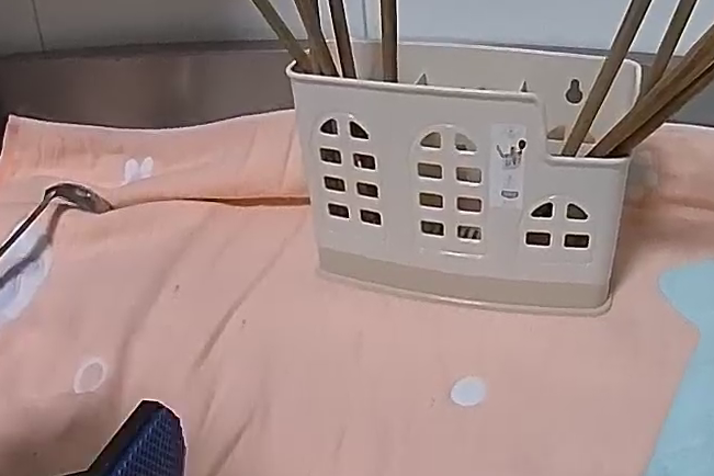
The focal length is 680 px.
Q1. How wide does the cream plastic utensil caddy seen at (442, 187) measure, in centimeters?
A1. 18.7 centimeters

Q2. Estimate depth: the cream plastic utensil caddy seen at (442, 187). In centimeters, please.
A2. 37.6 centimeters

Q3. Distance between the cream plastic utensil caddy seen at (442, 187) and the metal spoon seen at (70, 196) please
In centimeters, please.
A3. 30.8 centimeters

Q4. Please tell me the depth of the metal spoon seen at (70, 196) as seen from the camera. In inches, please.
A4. 18.5 inches

